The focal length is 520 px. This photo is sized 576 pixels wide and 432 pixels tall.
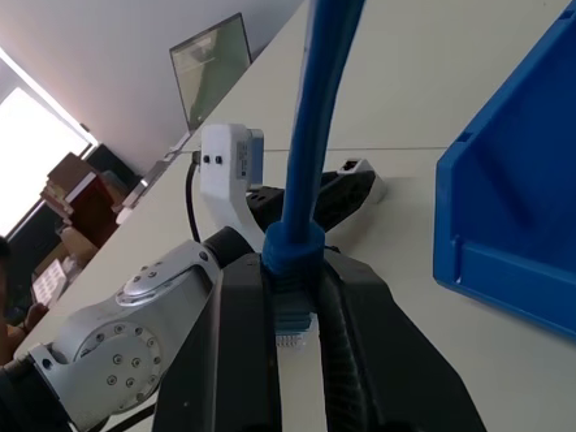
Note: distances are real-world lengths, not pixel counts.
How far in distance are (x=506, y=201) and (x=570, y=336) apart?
0.07 meters

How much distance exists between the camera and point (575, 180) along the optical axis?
282 mm

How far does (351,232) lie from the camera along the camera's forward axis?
0.38 m

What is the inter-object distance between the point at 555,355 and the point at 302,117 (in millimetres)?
213

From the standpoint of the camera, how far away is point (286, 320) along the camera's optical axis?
100mm

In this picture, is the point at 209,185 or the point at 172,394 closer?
the point at 172,394

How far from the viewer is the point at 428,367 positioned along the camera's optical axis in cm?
6.7

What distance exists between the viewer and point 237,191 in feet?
0.99

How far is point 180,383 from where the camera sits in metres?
0.06

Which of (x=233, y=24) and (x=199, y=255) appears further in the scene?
(x=233, y=24)

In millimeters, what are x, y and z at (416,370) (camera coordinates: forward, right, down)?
(66, 16, 20)

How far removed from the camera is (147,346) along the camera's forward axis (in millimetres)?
282

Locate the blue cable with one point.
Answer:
(327,67)

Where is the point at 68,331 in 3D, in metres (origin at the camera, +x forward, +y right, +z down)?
(0.278, -0.124, 0.065)

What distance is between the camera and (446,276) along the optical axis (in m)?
0.25

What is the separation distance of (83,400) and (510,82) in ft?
0.90

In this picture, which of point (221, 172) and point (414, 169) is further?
point (414, 169)
